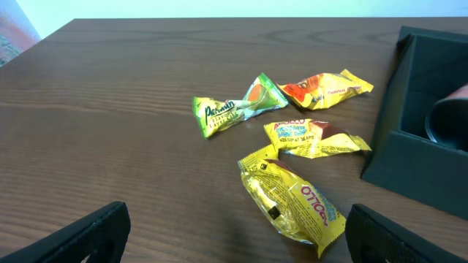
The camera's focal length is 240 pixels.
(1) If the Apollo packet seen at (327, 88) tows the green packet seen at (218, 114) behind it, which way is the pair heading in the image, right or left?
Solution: right
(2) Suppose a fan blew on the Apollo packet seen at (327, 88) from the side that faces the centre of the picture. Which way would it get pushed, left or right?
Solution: right
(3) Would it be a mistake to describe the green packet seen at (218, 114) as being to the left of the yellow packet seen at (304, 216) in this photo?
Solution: no
